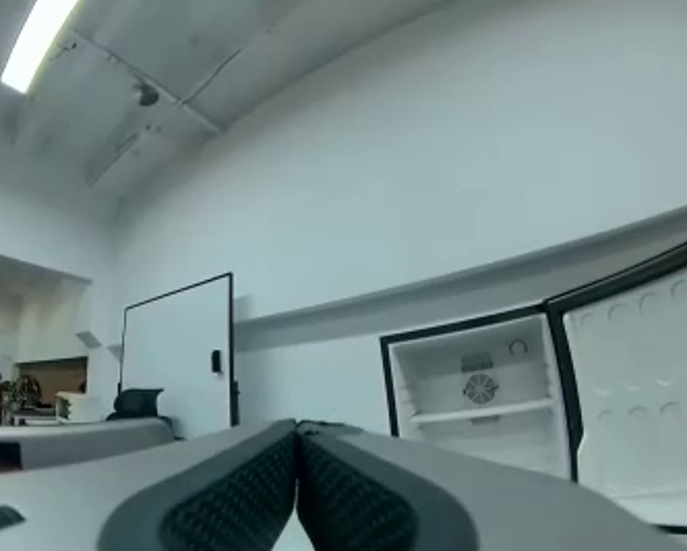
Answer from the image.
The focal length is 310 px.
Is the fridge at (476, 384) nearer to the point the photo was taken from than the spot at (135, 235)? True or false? True
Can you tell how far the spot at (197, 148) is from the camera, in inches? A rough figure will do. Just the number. 92
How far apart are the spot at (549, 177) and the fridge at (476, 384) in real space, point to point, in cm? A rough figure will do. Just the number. 84
